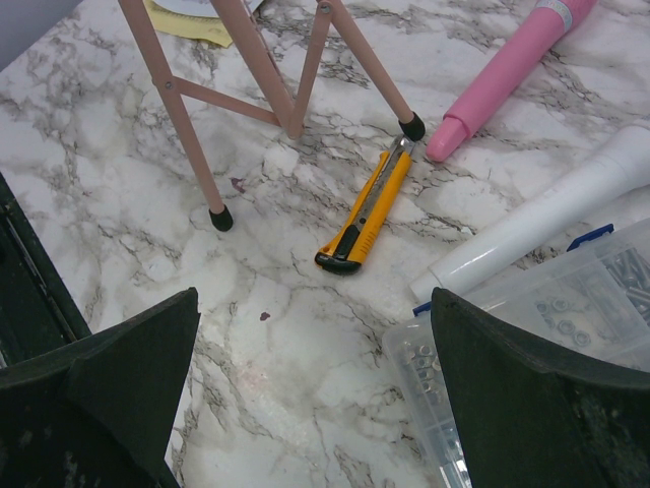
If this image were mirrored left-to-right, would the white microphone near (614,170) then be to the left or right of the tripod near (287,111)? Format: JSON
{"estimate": "left"}
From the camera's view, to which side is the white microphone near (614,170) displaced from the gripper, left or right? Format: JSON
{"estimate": "right"}
